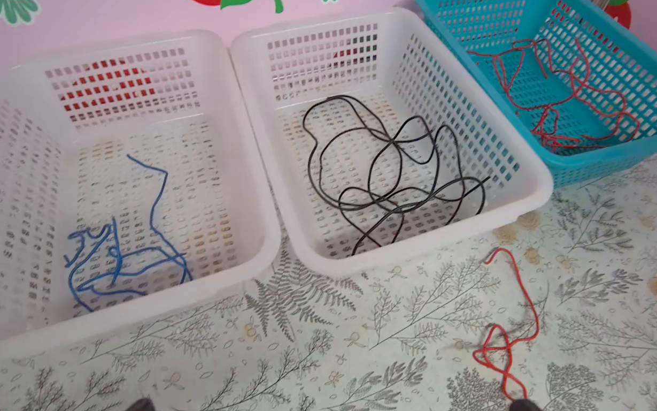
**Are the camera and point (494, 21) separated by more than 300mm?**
Yes.

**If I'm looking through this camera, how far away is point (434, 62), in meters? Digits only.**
0.466

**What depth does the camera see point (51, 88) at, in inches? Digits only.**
18.2

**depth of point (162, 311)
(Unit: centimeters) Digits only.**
28.0

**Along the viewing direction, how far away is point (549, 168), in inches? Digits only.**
15.0

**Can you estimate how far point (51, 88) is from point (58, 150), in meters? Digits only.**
0.072

